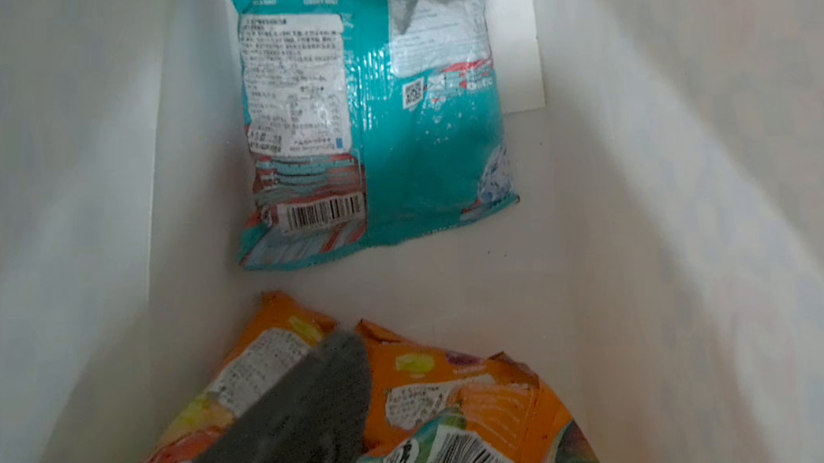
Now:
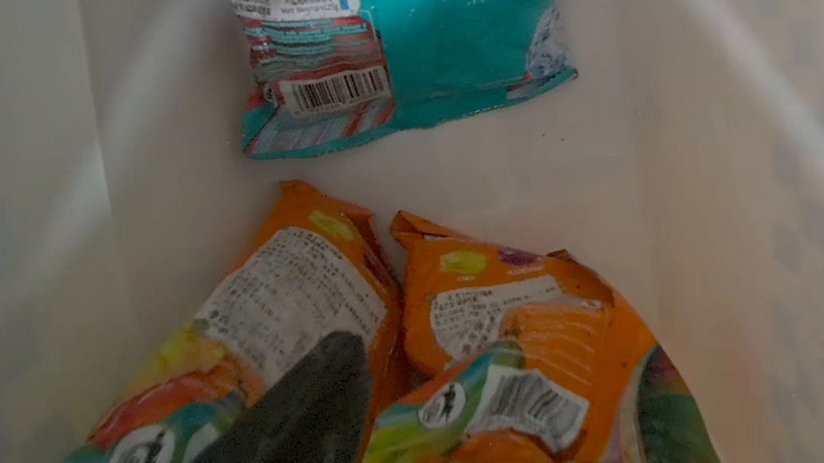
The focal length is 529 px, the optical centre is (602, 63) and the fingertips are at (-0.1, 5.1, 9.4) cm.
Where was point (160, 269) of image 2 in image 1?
[174, 356]
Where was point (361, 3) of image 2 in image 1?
[352, 143]
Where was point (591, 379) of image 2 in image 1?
[517, 445]
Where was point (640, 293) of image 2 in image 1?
[562, 383]
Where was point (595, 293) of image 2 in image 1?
[524, 380]
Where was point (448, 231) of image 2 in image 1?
[402, 337]
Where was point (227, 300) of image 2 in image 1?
[230, 380]
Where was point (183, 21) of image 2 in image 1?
[212, 157]
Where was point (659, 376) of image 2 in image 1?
[573, 446]
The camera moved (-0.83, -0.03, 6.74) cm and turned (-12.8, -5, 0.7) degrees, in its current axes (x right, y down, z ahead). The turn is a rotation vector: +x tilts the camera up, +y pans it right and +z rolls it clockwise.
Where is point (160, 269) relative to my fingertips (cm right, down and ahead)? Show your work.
In image 1: (174, 356)
Lens distortion: small
Without the rotation = (174, 356) rotated by (12.8, 5, -0.7) degrees = (280, 208)
Parallax in x = 280 − 160 = 120 px
Pixels from centre = 280 − 602 = -322 px
Depth = (focal length × move right − pixels from centre × move ahead) / parallax = (529 × (-0.83) − (-322) × 6.74) / 120 = (-439.07 − (-2170.28)) / 120 = 1731.21 / 120 = 14.4 cm
Right of the camera ≈ -12.1 cm
Down from the camera ≈ 5.3 cm
From the fingertips = (right, down, depth) − fingertips = (-12.1, 5.3, 14.4) − (-0.1, 5.1, 9.4) = (-12.0, 0.2, 5.0) cm
Would closing now pinch that exact spot? no
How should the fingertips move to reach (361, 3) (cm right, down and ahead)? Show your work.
In image 1: (352, 143)
Lens distortion: small
Without the rotation = (352, 143) rotated by (12.8, 5, -0.7) degrees = (409, 26)
Parallax in x = 409 − 361 = 48 px
Pixels from centre = 409 − 602 = -193 px
Depth = (focal length × move right − pixels from centre × move ahead) / parallax = (529 × (-0.83) − (-193) × 6.74) / 48 = (-439.07 − (-1300.82)) / 48 = 861.75 / 48 = 18.0 cm
Right of the camera = (x − centre x) × depth / focal length = (361 − 602) × 18.0 / 529 = -8.2 cm
Down from the camera = (y − centre y) × depth / focal length = (3 − 63) × 18.0 / 529 = -2.0 cm
From the fingertips = (right, down, depth) − fingertips = (-8.2, -2.0, 18.0) − (-0.1, 5.1, 9.4) = (-8.1, -7.1, 8.6) cm
Would closing now pinch that exact spot? no
